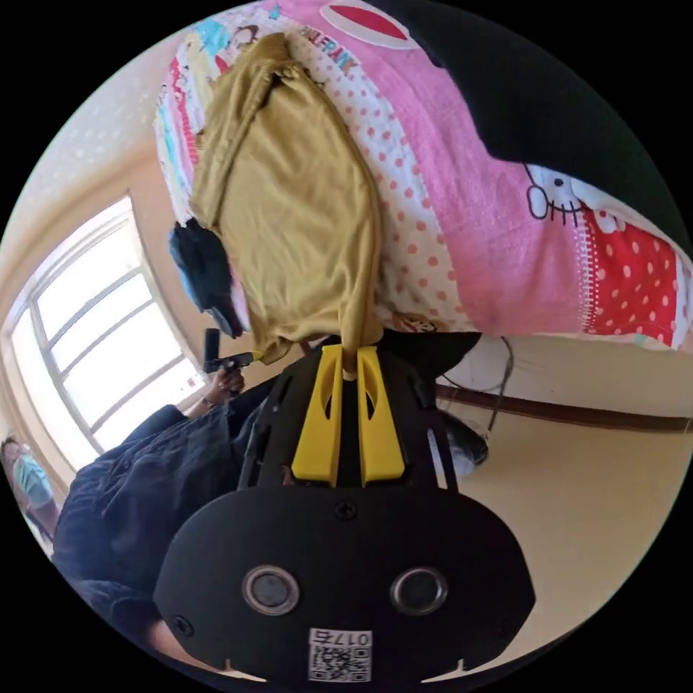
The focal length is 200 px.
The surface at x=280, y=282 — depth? 31.0 cm
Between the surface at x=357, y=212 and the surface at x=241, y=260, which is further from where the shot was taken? the surface at x=241, y=260
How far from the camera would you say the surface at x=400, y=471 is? 5.8 cm
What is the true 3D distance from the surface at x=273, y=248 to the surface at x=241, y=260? 15.7 cm
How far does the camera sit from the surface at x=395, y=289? 19.7 cm
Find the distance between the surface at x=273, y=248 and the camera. 28.0 cm
